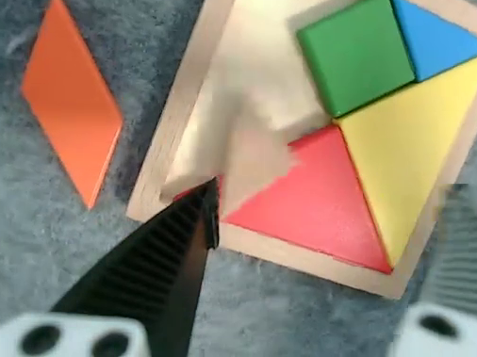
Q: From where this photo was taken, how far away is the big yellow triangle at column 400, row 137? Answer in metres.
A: roughly 0.167 metres
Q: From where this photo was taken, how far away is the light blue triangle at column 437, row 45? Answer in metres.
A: roughly 0.165 metres
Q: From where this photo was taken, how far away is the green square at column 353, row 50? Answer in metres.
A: roughly 0.161 metres
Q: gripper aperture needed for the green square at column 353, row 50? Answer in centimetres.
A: roughly 3.6 centimetres
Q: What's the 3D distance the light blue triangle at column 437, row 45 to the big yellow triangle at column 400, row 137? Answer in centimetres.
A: roughly 3.8 centimetres
